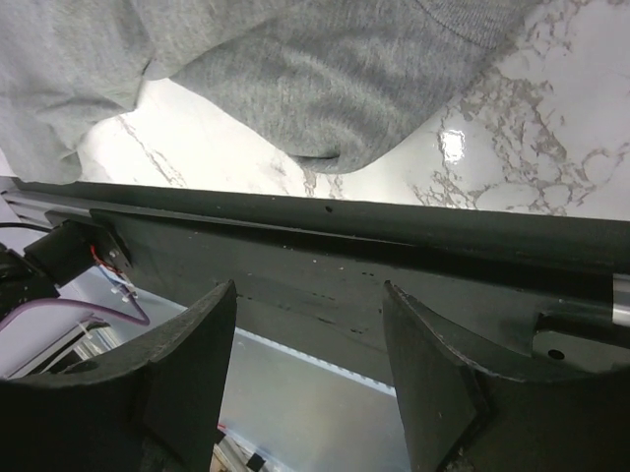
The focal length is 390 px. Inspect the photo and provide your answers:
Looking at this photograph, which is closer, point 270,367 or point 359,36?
point 359,36

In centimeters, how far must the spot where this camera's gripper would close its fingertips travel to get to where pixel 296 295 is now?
13.6

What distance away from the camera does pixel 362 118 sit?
5.85 inches

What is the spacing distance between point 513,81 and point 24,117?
0.457m

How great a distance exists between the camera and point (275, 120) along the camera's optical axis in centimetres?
17.4

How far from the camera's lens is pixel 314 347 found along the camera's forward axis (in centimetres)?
31.2

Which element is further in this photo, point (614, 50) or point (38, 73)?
point (38, 73)

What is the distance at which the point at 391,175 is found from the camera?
6.97 inches

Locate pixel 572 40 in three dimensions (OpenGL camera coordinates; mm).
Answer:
(76, 58, -112)

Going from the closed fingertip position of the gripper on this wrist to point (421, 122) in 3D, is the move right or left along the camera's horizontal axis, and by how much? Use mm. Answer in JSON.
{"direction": "right", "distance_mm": 41}

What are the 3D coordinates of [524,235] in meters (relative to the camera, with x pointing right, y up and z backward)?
(0.094, 0.001, -0.171)

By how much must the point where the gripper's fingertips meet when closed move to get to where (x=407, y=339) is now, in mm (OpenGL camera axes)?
(29, -9, 37)

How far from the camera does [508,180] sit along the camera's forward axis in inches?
5.79

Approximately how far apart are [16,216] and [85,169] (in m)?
0.438

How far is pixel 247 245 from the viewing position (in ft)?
0.933

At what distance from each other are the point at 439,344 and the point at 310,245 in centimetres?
16.6

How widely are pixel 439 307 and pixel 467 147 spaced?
0.093 metres

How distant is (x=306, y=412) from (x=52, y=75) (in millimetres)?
391

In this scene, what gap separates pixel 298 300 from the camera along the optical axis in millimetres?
285

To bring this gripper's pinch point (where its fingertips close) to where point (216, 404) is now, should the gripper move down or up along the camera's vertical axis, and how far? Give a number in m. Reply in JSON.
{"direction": "down", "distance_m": 0.031}

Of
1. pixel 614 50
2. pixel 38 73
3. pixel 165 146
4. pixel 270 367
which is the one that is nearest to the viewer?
pixel 614 50

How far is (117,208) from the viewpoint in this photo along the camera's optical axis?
0.413 metres

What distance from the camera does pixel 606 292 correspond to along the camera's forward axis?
0.511ft

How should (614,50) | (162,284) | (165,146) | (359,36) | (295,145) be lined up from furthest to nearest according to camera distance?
(162,284) > (165,146) > (295,145) > (359,36) > (614,50)

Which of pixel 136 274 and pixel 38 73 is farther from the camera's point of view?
pixel 136 274

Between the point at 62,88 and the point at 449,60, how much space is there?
0.985 ft

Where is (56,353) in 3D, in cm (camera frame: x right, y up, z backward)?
(-50.8, -23.0, -75.3)
